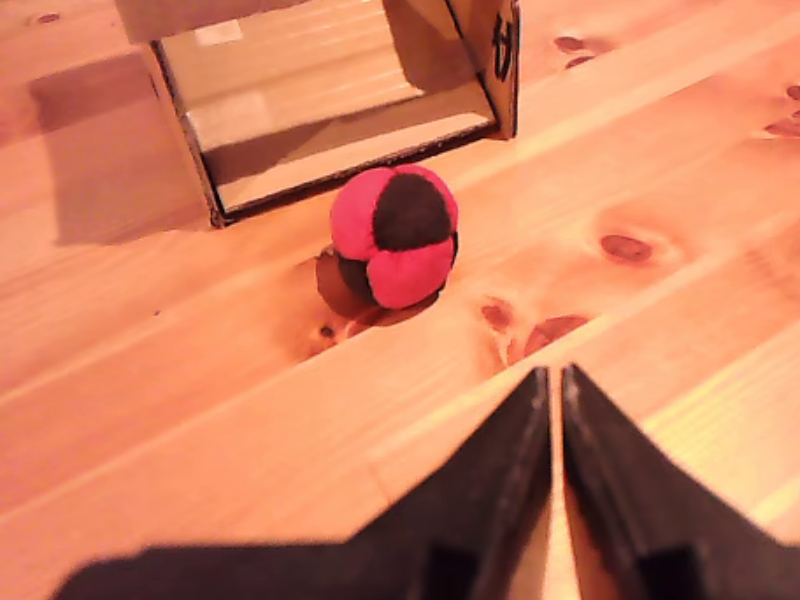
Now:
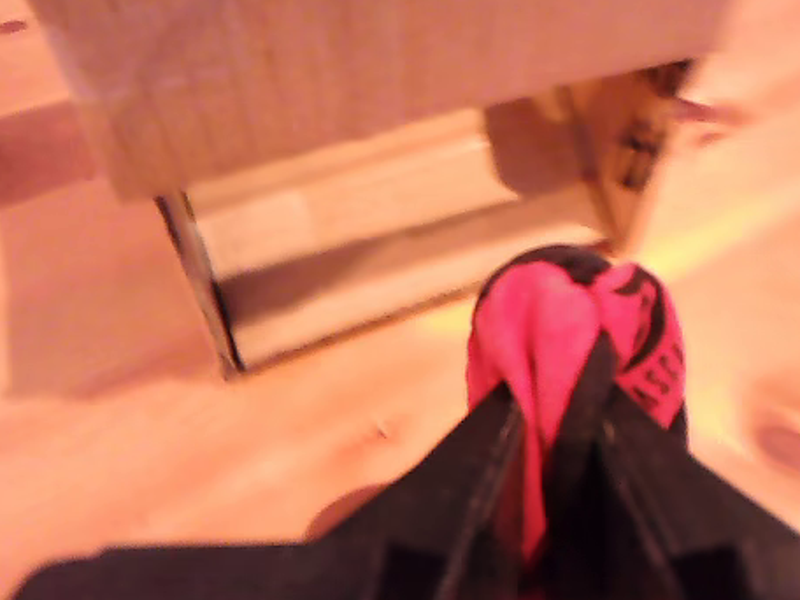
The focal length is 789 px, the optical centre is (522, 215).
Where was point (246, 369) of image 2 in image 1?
[227, 215]
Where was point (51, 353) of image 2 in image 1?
[87, 217]
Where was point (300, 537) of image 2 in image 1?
[268, 313]
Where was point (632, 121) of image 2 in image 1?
[496, 23]
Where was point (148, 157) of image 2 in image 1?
[146, 8]
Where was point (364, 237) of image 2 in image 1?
[311, 129]
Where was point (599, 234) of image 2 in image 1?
[484, 117]
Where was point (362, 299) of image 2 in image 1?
[311, 170]
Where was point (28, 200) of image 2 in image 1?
[66, 127]
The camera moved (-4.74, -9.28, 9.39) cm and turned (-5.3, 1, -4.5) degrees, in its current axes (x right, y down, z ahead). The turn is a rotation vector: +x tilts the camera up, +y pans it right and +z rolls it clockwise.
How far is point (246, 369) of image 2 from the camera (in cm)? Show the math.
In image 1: (227, 215)
Lens distortion: small
With the camera's turn undone = (227, 215) rotated by (5.3, -1, 4.5) degrees = (213, 118)
Disparity in y = 118 - 369 = -251 px
Pixels from centre = 118 - 215 = -97 px
Depth = (focal length · move down - pixels from centre · move ahead) / disparity = (789 · (-9.28) - (-97) · 9.39) / (-251) = (-7321.92 - (-910.83)) / (-251) = -6411.09 / (-251) = 25.5 cm
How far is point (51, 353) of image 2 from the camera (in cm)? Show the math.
In image 1: (87, 217)
Lens distortion: small
With the camera's turn undone = (87, 217) rotated by (5.3, -1, 4.5) degrees = (70, 108)
Disparity in y = 108 - 353 = -245 px
Pixels from centre = 108 - 215 = -107 px
Depth = (focal length · move down - pixels from centre · move ahead) / disparity = (789 · (-9.28) - (-107) · 9.39) / (-245) = (-7321.92 - (-1004.73)) / (-245) = -6317.19 / (-245) = 25.8 cm
